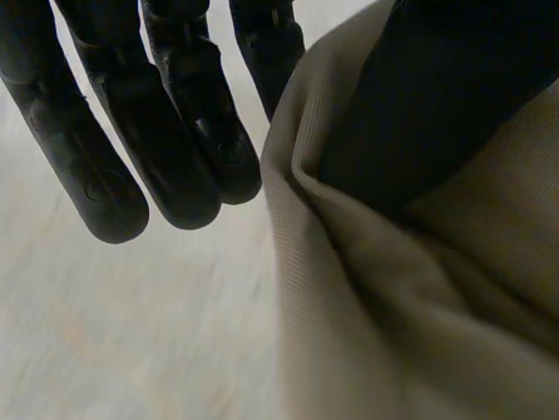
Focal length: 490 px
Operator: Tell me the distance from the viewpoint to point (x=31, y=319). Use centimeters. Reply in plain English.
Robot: The estimated depth of point (x=31, y=319) from the camera is 56 centimeters.
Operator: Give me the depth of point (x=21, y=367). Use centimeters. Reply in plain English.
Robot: The estimated depth of point (x=21, y=367) from the camera is 54 centimeters.
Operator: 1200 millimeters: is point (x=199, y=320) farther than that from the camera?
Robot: No.
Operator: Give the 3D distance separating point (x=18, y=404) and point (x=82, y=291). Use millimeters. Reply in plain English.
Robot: Going straight from point (x=18, y=404) to point (x=82, y=291) covers 145 millimeters.
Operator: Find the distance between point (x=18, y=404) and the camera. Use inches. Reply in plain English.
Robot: The z-distance from the camera to point (x=18, y=404) is 21 inches.
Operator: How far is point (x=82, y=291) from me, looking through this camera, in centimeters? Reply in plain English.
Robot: From the viewpoint of this photo, point (x=82, y=291) is 57 centimeters away.
